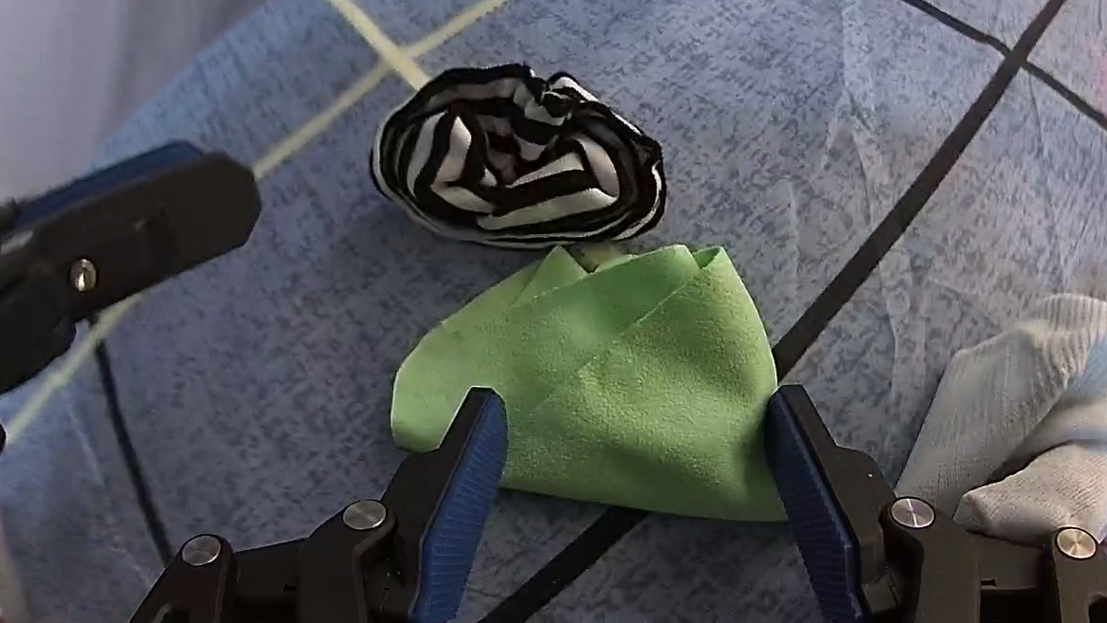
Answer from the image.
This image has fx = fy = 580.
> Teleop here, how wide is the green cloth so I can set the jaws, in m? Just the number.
0.051
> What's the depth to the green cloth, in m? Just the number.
0.117
